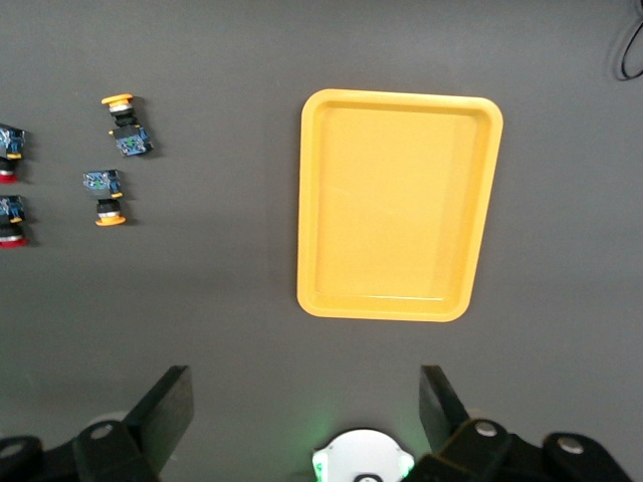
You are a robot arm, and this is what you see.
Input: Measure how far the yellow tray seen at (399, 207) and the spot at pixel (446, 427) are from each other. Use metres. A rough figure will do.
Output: About 0.48 metres.
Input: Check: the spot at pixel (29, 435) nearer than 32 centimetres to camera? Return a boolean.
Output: False
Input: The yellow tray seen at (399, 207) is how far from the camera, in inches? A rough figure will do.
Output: It's roughly 23 inches from the lens.
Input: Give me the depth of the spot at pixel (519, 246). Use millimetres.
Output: It's about 599 millimetres away.
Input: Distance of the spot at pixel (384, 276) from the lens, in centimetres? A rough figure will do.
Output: Estimated at 62 centimetres.
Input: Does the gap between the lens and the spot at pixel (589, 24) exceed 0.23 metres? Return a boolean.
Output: True
